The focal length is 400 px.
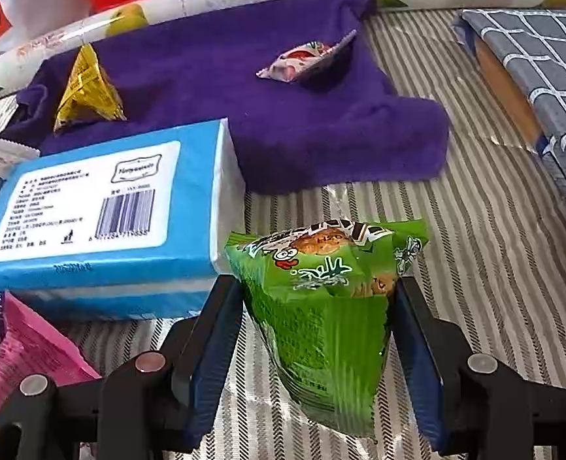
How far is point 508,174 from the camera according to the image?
0.737ft

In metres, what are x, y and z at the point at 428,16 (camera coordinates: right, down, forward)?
(0.150, -0.220, 0.356)

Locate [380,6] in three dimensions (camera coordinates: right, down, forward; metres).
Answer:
(0.095, -0.223, 0.350)

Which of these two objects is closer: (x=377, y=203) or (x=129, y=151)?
(x=129, y=151)

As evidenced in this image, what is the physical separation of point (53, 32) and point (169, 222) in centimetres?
36.2

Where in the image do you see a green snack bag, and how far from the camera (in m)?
[329, 301], 0.092 m

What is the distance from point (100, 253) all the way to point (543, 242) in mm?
229

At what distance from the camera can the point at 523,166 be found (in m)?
0.225

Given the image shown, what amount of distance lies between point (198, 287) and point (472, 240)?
145mm

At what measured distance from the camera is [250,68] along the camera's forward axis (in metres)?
0.329

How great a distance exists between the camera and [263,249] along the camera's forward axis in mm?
113

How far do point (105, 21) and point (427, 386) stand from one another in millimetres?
434

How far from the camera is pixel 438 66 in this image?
30.3cm

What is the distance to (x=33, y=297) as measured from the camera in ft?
0.620

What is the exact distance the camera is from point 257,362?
18.7cm

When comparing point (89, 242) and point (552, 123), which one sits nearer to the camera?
point (89, 242)

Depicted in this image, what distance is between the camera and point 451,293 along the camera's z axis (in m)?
0.191

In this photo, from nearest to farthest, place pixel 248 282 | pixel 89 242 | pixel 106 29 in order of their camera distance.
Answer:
pixel 248 282 < pixel 89 242 < pixel 106 29
